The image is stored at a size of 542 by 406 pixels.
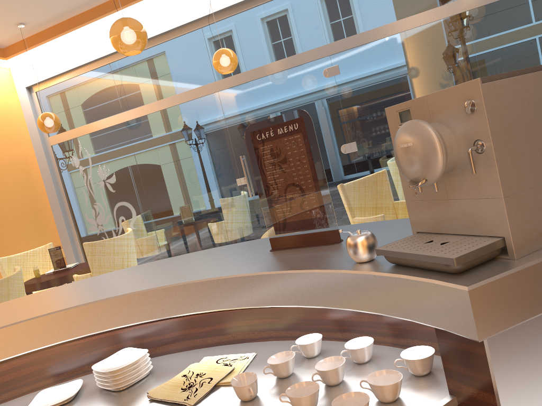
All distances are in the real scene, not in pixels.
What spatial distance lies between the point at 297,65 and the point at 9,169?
15.5ft

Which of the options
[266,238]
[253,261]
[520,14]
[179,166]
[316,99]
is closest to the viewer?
[253,261]

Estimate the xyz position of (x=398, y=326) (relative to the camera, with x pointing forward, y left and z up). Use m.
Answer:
(1.24, -0.34, -0.33)

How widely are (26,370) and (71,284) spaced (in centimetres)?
38

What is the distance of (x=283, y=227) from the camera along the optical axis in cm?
151

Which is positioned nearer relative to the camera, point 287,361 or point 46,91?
point 287,361

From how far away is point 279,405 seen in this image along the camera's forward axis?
1114mm

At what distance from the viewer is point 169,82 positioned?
22.3 feet

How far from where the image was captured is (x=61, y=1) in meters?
6.01

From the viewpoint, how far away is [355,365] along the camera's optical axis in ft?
4.00

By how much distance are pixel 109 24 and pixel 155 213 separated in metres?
2.86

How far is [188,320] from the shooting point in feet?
5.27

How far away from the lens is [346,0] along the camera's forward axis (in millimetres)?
5777

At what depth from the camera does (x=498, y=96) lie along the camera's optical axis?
854 mm

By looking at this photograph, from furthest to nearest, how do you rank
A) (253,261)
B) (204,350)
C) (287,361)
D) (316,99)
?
(316,99) → (204,350) → (253,261) → (287,361)

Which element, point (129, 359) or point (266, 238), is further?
point (266, 238)

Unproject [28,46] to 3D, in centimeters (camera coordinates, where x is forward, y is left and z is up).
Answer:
(692, 358, 231)

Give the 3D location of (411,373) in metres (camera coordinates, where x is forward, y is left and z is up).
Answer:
(1.11, -0.33, -0.40)

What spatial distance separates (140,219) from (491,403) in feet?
22.8

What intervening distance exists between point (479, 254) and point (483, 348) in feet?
0.61

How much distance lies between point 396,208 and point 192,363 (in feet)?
12.0

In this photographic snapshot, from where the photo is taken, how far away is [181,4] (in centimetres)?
644

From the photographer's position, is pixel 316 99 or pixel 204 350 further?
pixel 316 99
